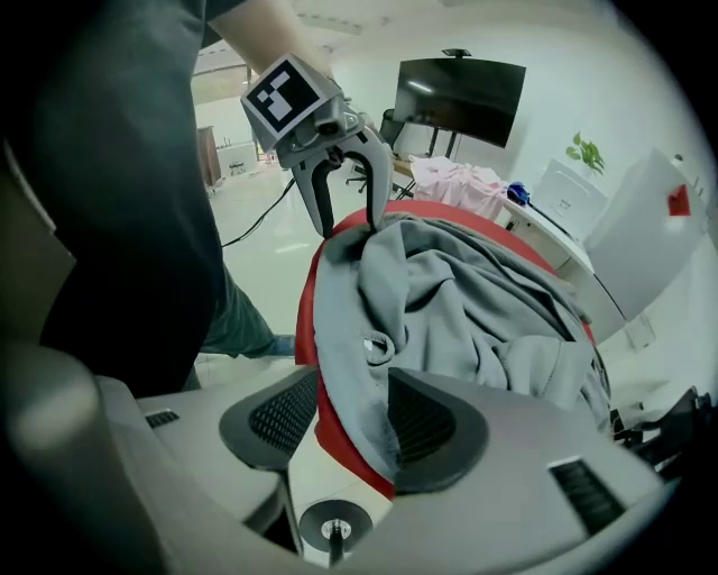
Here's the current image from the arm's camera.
Pixel (235, 276) is how far from the camera? Give it in inches. Roughly is fine.
=> 45
Pixel (453, 140) is how far from the camera? Give it in inches. Roughly is fine.
=> 44
Pixel (260, 367) is how far from the camera? Give it in inches. Roughly is fine.
=> 30
